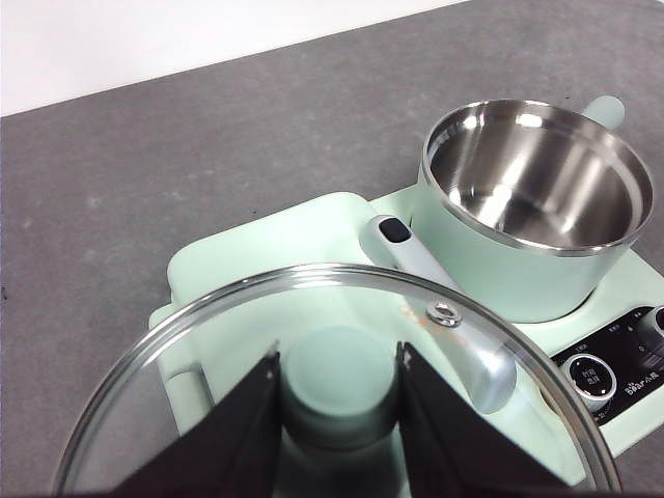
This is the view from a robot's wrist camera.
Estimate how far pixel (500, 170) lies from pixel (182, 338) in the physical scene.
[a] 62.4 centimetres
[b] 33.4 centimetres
b
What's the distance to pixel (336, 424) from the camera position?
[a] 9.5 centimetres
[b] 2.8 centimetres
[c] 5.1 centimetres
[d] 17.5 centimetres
a
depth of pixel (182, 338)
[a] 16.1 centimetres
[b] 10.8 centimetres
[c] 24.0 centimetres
a
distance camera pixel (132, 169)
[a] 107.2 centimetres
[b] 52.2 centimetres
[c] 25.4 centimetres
b
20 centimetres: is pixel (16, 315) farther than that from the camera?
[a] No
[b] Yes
b
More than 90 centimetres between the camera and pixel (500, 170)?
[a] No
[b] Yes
a
